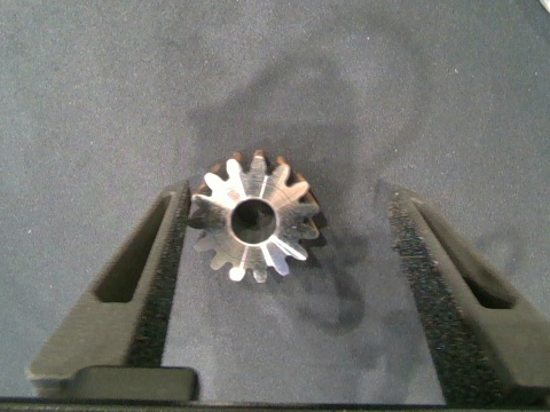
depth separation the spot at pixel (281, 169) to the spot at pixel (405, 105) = 2.0 centimetres
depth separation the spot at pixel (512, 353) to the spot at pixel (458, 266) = 2.4 centimetres
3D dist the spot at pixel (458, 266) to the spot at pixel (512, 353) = 2.7 centimetres
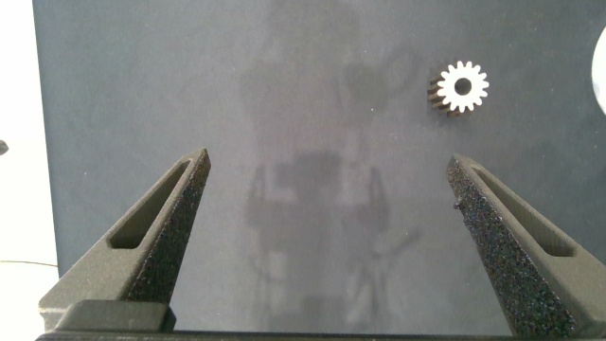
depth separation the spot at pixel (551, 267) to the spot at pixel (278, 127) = 21.6 centimetres
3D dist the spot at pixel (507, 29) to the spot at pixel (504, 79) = 4.4 centimetres
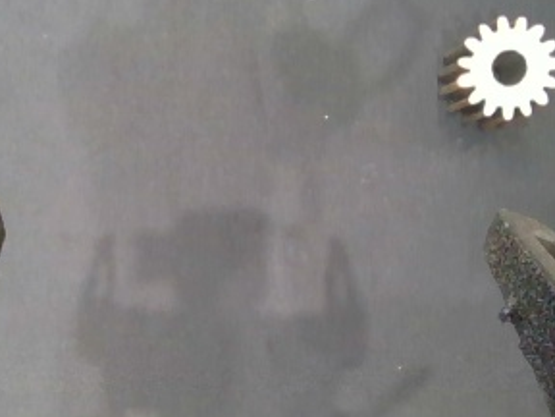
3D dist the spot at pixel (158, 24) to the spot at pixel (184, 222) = 9.1 centimetres
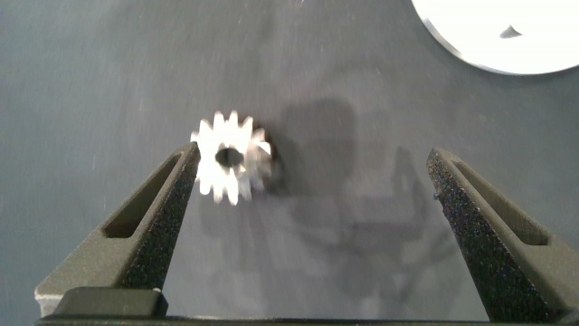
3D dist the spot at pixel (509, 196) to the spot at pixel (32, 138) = 28.3 centimetres
